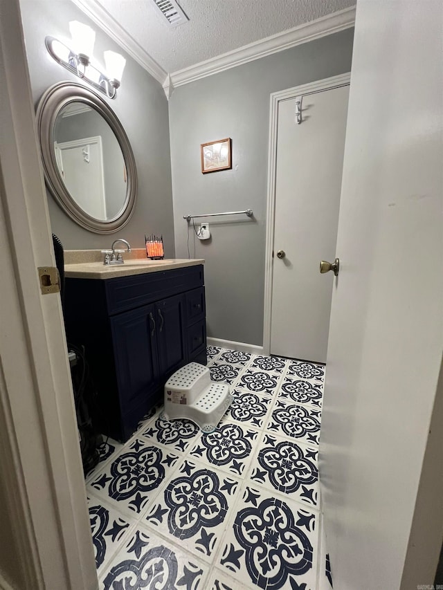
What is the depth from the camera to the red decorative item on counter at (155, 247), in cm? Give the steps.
Edges: (154, 235), (154, 260)
True size across the line of sight ≈ 19.7 cm
Apparent size = 260 − 235 = 25 px
Focal length ≈ 230 px
Distance = focal length × true size ÷ apparent size = 230 × 19.7 ÷ 25 = 181.2 cm
